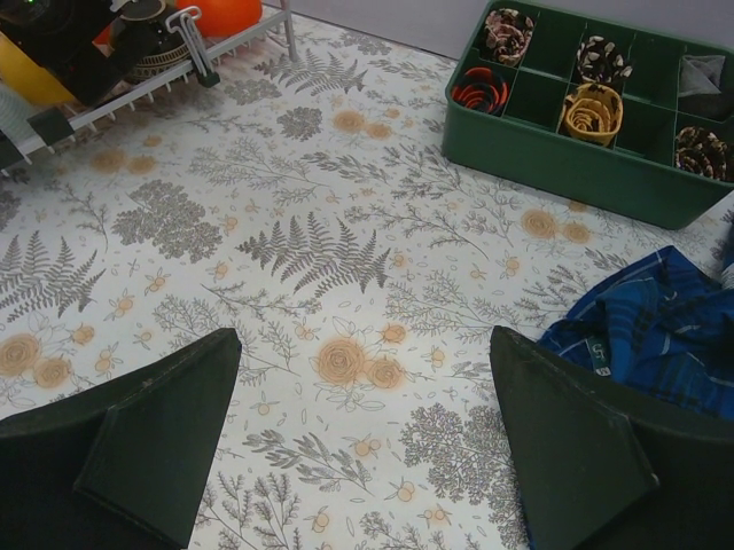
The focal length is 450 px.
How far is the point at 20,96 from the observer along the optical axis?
1.514ft

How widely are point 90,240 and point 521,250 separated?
44.7 cm

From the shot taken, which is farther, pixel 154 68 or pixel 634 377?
pixel 154 68

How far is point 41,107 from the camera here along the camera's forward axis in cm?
48.2

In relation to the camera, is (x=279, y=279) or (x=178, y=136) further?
(x=178, y=136)

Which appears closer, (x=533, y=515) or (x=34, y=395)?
(x=533, y=515)

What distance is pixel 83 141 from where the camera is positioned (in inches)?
20.94

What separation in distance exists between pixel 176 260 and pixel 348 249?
6.83 inches

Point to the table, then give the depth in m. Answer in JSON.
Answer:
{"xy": [365, 345], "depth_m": 0.411}

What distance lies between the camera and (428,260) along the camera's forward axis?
460mm

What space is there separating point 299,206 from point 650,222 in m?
0.384

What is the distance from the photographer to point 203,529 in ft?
1.093

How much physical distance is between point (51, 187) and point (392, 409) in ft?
1.457

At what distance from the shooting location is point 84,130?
1.779ft

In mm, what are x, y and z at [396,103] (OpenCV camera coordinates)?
(37, -229, 582)

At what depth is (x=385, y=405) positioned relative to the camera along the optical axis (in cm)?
38.4

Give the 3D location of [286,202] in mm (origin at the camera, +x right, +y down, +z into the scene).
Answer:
(-89, -85, 493)

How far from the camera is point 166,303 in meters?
0.427
